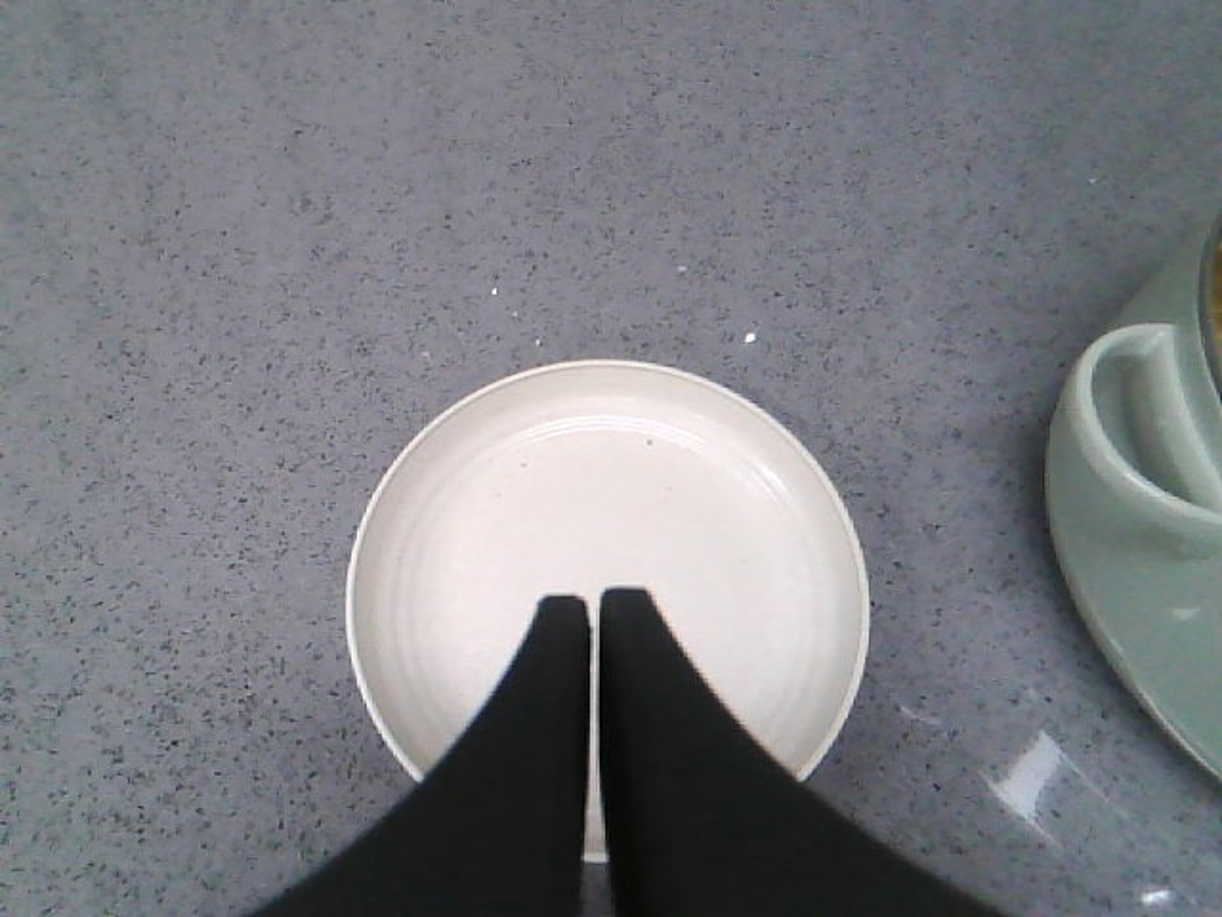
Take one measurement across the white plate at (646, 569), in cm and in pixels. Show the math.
Actual size ≈ 19.4 cm
Edges: (350, 571), (863, 568)
Size in the image = sqrt((863 - 350)^2 + (571 - 568)^2) = 513 px
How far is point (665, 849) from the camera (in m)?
0.066
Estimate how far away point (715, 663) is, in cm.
36.1
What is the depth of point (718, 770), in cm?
7.7
